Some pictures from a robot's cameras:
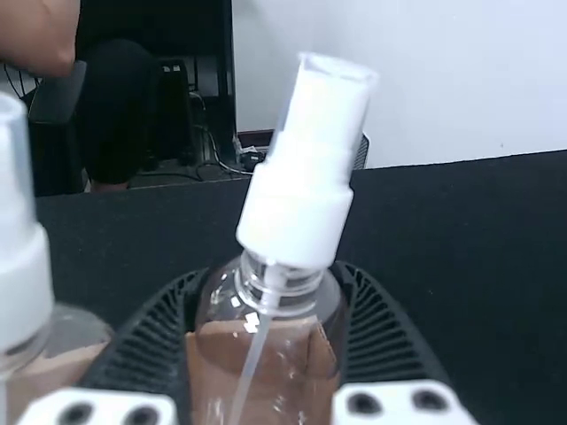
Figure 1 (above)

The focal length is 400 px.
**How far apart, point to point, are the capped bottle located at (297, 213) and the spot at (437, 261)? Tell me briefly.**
Just about 18.2 centimetres.

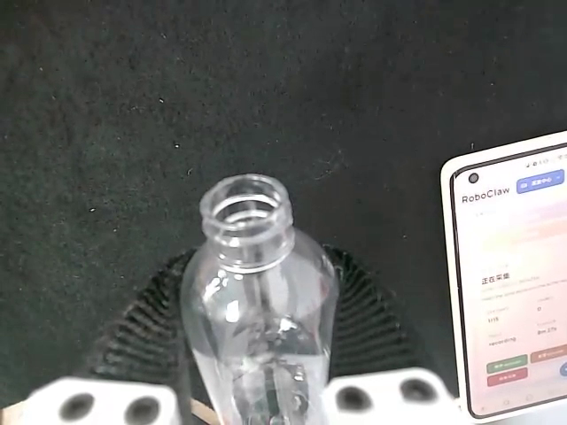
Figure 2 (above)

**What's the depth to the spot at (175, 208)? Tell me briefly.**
Close to 18.8 centimetres.

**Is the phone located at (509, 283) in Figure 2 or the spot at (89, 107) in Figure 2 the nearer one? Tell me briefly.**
the spot at (89, 107) in Figure 2

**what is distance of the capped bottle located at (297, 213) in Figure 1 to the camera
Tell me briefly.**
Depth: 9.8 centimetres.

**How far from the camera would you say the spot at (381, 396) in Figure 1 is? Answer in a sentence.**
I'd say 7.9 centimetres.

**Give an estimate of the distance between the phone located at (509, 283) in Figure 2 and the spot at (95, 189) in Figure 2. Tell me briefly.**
Somewhere around 20.9 centimetres.

